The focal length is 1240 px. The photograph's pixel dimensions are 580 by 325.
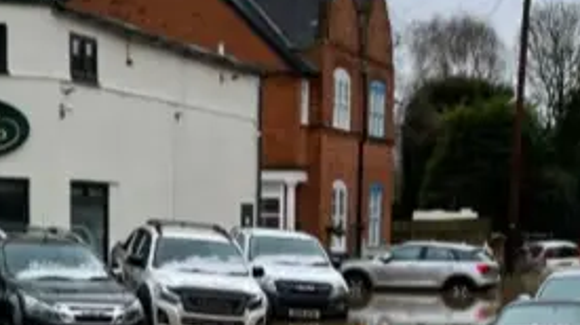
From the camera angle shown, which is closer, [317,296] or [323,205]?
[317,296]

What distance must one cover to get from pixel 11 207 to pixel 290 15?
17.5 m

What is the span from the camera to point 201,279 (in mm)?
19489

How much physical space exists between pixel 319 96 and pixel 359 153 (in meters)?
4.20

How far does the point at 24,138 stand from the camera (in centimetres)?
2243

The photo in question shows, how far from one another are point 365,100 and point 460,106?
2030 cm

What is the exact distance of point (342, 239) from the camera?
127 ft

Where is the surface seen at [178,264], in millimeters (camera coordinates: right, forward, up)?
(-1819, 20096, -1664)

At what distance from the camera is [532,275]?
41.6 meters

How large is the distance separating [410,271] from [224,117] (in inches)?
246

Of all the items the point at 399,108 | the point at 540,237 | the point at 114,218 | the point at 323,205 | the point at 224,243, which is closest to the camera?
the point at 224,243

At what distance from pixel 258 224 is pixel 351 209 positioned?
6367 millimetres

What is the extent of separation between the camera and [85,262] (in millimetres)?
18360

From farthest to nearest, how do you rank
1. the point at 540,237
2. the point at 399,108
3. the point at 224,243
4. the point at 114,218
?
the point at 399,108 > the point at 540,237 > the point at 114,218 > the point at 224,243

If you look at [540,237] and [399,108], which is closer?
[540,237]

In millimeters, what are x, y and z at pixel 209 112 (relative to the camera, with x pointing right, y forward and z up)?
(-1926, 29842, 1187)

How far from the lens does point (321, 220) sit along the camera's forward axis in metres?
36.8

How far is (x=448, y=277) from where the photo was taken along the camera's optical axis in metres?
31.7

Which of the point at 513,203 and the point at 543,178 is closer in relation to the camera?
the point at 513,203

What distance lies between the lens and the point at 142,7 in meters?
37.5

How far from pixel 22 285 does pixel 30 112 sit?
5.95m

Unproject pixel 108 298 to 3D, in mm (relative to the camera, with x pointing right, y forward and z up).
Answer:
(-2554, 17335, -1914)

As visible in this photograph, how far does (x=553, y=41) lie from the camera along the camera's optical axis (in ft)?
250
